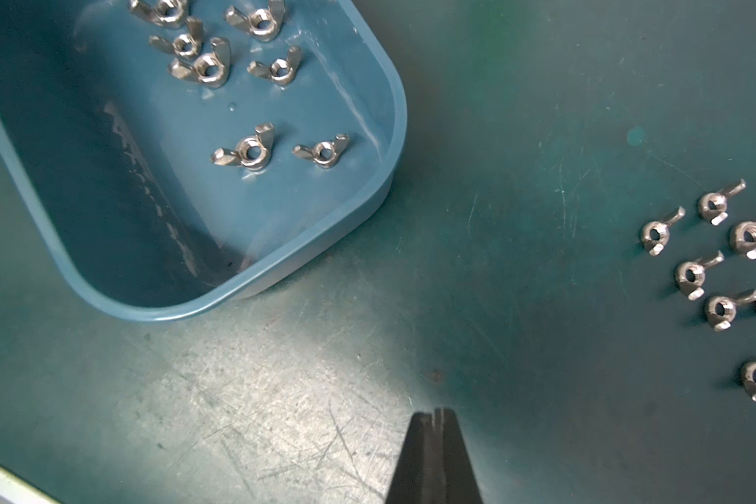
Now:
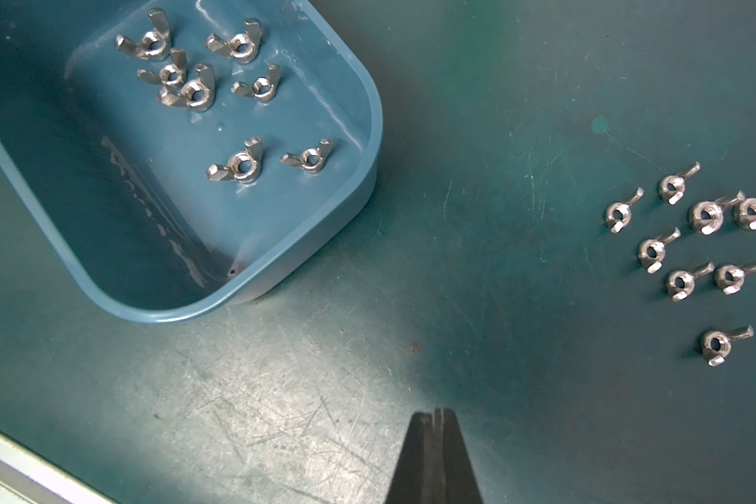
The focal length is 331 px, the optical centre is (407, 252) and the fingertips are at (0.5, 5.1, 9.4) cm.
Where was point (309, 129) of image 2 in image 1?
[326, 121]
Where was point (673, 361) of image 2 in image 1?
[710, 392]
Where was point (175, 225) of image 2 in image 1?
[174, 208]
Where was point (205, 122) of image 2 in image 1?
[217, 100]
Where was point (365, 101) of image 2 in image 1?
[389, 97]
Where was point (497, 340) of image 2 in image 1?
[523, 368]
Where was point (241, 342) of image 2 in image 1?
[251, 367]
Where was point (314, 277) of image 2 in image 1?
[328, 294]
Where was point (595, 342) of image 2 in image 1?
[628, 371]
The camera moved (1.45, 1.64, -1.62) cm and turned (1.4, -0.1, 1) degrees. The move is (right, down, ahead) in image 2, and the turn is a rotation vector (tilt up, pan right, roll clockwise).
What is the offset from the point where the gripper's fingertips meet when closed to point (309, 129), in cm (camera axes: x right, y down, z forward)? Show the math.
Same point in image 1: (326, 121)
Lens distortion: small, but non-square pixels can throw off triangulation
Estimated depth ≈ 24.5 cm
Right of the camera ≈ -7.2 cm
Down from the camera ≈ -8.5 cm
From the fingertips = (right, down, depth) − fingertips = (-7.2, -8.5, 24.5) − (0.5, 5.1, 9.4) = (-7.7, -13.6, 15.1) cm
Between the fingers? no
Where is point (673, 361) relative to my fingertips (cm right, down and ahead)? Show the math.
Same point in image 1: (710, 392)
Lens distortion: small
Corrected for the turn = (710, 392) rotated by (-1.4, 0.1, -1) degrees = (717, 396)
Disparity in x = 717 − 673 = 44 px
Pixels from centre = 717 − 407 = 310 px
Depth = (focal length × move right − pixels from centre × move ahead) ÷ disparity = (331 × 1.45 − 310 × (-1.62)) ÷ 44 = (479.95 − (-502.2)) ÷ 44 = 982.15 ÷ 44 = 22.3 cm
Right of the camera ≈ 18.0 cm
Down from the camera ≈ 6.9 cm
From the fingertips = (right, down, depth) − fingertips = (18.0, 6.9, 22.3) − (0.5, 5.1, 9.4) = (17.5, 1.8, 12.9) cm
Between the fingers? no
